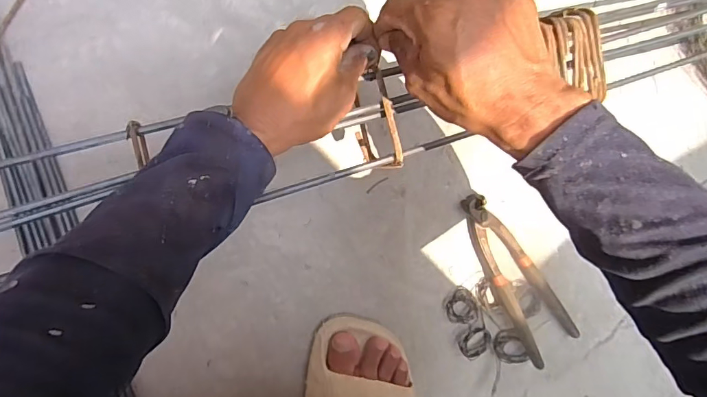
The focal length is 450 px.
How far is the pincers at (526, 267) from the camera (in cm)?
54.6
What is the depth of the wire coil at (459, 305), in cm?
55.1
